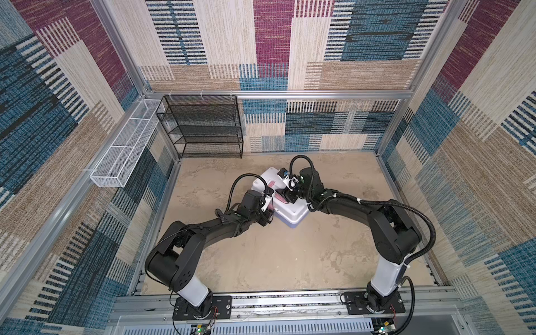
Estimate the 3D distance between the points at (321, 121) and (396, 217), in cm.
69.9
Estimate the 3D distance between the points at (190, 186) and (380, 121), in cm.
105.7
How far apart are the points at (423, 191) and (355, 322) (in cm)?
61.0
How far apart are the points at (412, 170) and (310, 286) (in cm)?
70.6
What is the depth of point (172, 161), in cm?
123.8
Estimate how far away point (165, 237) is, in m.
0.483
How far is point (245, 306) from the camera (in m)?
0.764
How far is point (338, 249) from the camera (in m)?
0.880
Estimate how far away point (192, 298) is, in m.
0.595
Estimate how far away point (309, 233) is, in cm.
93.8
